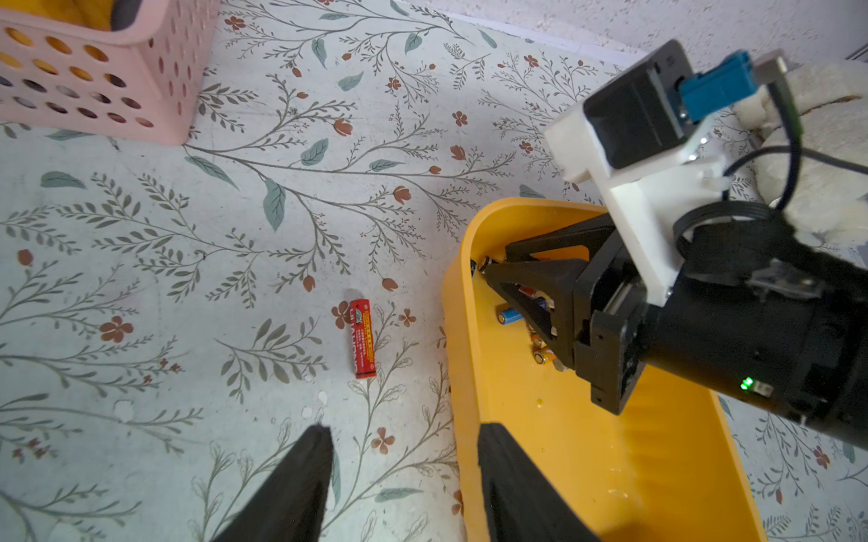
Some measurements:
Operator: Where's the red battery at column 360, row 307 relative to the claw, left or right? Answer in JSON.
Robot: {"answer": "left"}
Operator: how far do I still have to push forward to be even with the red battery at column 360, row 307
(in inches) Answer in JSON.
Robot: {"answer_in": 4.2}
